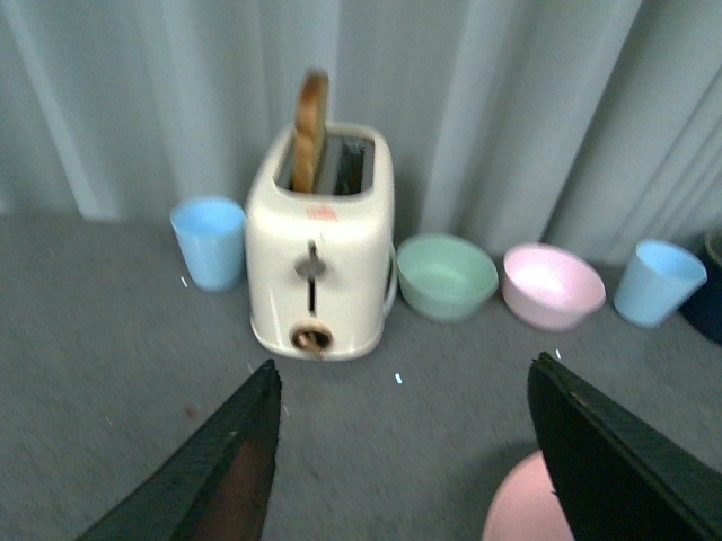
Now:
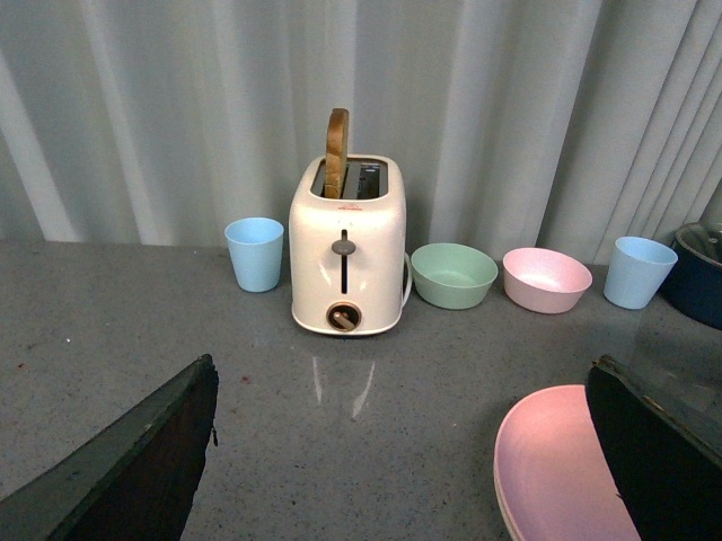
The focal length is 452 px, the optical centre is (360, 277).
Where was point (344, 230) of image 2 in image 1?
[313, 245]
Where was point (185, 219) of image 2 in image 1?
[132, 190]
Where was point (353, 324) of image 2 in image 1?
[322, 345]
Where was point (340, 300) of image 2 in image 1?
[306, 318]
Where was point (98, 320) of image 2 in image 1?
[16, 323]
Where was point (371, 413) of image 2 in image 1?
[337, 464]
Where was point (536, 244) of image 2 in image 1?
[543, 236]
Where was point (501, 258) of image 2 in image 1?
[501, 256]
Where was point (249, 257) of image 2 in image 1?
[203, 248]
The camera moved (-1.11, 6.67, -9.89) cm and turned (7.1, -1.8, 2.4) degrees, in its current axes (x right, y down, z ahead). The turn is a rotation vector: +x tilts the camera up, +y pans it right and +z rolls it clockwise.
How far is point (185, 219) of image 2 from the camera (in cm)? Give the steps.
In image 1: (132, 190)
Lens distortion: small
With the camera's turn undone = (132, 190) rotated by (-7.1, 1.8, -2.4) degrees = (151, 257)
Disparity in y = 257 - 219 = 38 px
Pixels from centre = 257 - 277 = -20 px
Depth = (focal length * move down - pixels from centre * move ahead) / disparity = (452 * 6.67 - (-20) * (-9.89)) / 38 = (3014.84 - 197.8) / 38 = 2817.04 / 38 = 74.1 cm
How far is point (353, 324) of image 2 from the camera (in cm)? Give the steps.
In image 1: (322, 345)
Lens distortion: small
With the camera's turn undone = (322, 345) rotated by (-7.1, 1.8, -2.4) degrees = (340, 405)
Disparity in y = 405 - 324 = 81 px
Pixels from centre = 405 - 277 = 128 px
Depth = (focal length * move down - pixels from centre * move ahead) / disparity = (452 * 6.67 - 128 * (-9.89)) / 81 = (3014.84 - (-1265.92)) / 81 = 4280.76 / 81 = 52.8 cm
